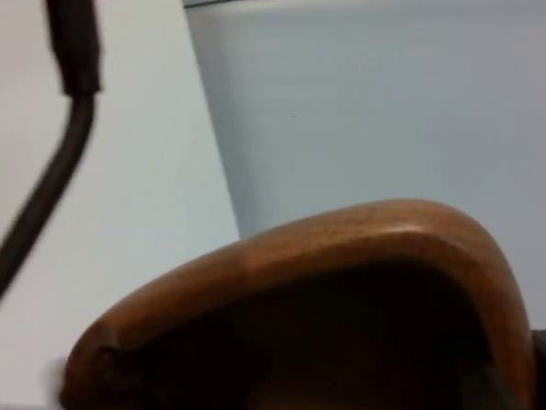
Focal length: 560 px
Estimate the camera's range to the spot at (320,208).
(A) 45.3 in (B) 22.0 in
(B)

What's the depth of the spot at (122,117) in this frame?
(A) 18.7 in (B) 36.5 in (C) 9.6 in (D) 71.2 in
(A)

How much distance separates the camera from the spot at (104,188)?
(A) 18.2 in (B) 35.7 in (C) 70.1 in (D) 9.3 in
(A)

